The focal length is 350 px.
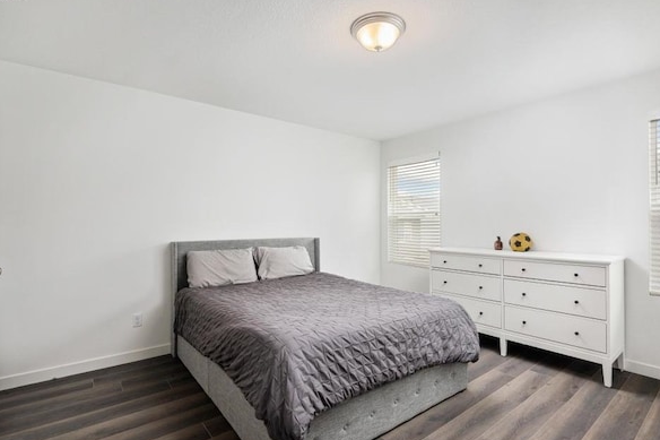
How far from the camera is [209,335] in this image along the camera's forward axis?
7.30 ft

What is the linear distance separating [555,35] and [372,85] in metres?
1.32

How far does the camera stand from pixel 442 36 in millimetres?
2184

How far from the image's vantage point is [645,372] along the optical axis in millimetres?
2593

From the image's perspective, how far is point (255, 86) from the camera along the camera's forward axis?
3005 mm

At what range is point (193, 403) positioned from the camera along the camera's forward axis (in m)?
2.29

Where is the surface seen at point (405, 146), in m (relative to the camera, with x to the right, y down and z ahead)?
(0.99, -0.96, 4.56)

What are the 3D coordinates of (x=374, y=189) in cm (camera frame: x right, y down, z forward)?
(63, -43, 488)

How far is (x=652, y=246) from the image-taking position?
2611 mm

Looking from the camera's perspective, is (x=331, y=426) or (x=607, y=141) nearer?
(x=331, y=426)

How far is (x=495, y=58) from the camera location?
8.02ft

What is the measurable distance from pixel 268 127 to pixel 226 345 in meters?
2.56

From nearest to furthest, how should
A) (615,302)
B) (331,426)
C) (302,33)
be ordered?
(331,426)
(302,33)
(615,302)

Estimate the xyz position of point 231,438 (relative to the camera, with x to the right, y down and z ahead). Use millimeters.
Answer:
(-535, 1186, 1899)

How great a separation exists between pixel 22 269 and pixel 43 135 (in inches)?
39.8

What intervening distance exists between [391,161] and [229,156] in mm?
2186

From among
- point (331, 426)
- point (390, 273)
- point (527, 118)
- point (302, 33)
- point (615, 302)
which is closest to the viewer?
point (331, 426)

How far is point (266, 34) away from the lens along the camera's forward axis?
7.19ft

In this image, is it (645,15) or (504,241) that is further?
(504,241)

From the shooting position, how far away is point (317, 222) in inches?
168

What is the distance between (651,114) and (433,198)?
2096 millimetres

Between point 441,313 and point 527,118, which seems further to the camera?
point 527,118

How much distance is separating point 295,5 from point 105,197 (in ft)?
7.14
